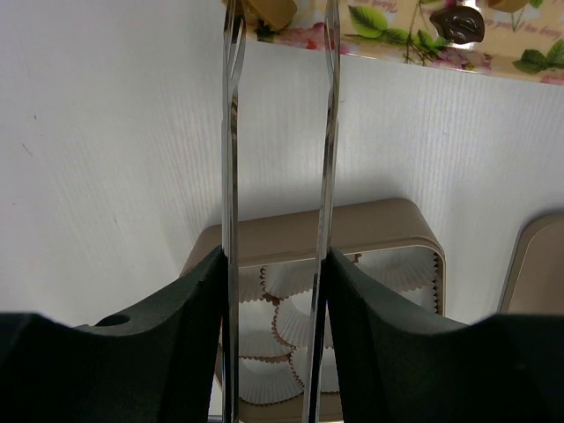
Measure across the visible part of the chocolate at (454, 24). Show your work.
True size ~ 2.7 cm
Edges: (434, 24), (484, 24)
Apparent size = 484 - 434 = 50 px
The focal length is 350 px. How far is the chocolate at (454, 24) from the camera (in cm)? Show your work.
Depth = focal length * true size / apparent size = 350 * 2.7 / 50 = 18.9 cm
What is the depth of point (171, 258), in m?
0.300
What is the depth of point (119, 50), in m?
0.221
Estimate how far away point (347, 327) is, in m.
0.092
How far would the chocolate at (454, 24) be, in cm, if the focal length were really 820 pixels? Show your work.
Depth = focal length * true size / apparent size = 820 * 2.7 / 50 = 44.3 cm
